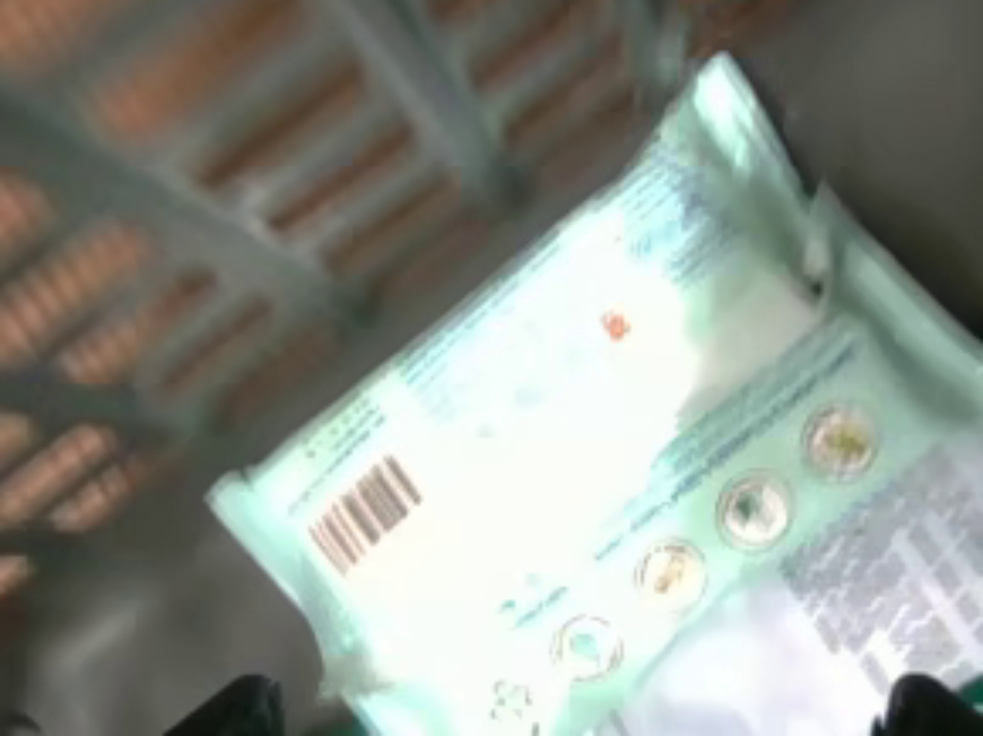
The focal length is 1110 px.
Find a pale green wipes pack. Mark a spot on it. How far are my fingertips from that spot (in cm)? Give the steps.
Where the fingertips would meet: pixel (564, 733), depth: about 9.5 cm
Pale green wipes pack: pixel (699, 371), depth: about 19.7 cm
Ahead = object depth - fingertip depth = 19.7 - 9.5 = 10.2 cm
Right of the fingertips: about 2.3 cm
Down from the fingertips: about -2.9 cm
Straight-line distance = sqrt(ahead^2 + right^2 + down^2) = sqrt(10.2^2 + 2.3^2 + (-2.9)^2) = 10.9 cm
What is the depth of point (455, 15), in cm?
14.0
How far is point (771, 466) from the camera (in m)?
0.194
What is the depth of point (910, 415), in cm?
19.5
